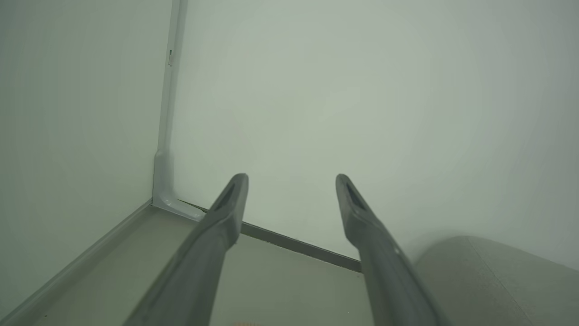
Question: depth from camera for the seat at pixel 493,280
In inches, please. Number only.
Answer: 18.6

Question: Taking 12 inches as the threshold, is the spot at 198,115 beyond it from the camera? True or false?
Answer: true

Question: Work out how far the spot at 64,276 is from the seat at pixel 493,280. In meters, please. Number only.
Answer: 0.918

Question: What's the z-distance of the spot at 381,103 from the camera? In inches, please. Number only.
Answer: 20.9

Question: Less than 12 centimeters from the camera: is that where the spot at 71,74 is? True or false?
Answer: false

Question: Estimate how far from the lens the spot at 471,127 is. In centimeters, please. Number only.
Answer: 53.1

